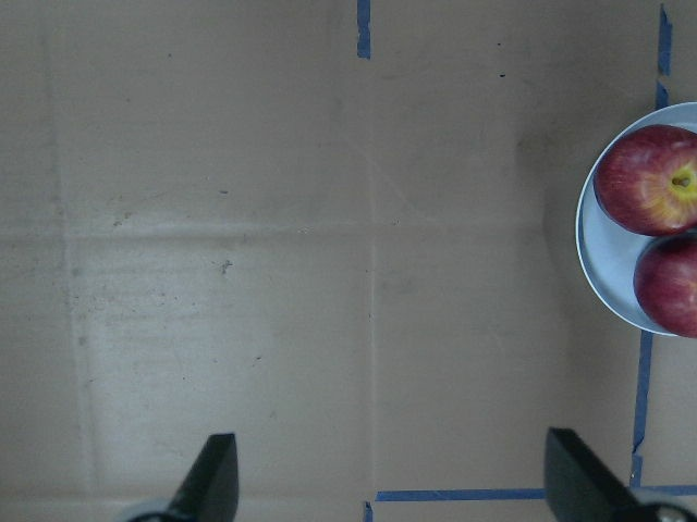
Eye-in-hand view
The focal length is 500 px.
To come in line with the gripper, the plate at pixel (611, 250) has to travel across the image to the left.
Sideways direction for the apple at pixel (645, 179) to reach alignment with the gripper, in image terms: left.
